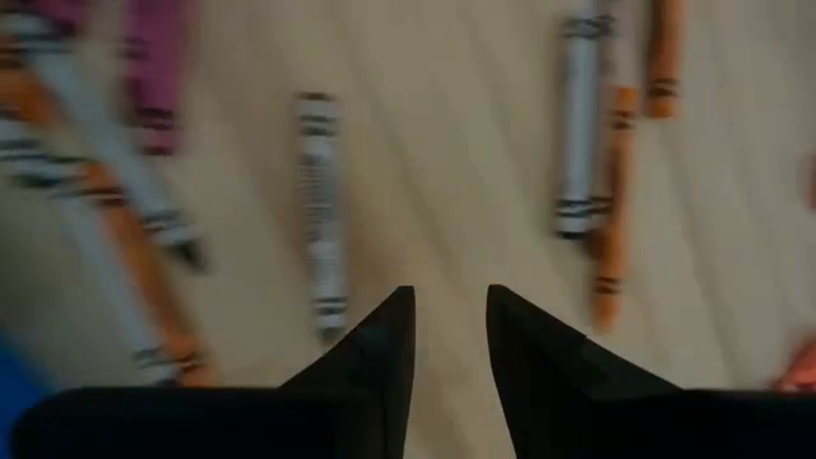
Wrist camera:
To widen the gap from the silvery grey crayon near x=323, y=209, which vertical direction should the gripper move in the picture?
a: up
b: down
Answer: b
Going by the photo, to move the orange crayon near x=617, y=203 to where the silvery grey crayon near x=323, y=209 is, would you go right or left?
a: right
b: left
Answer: b
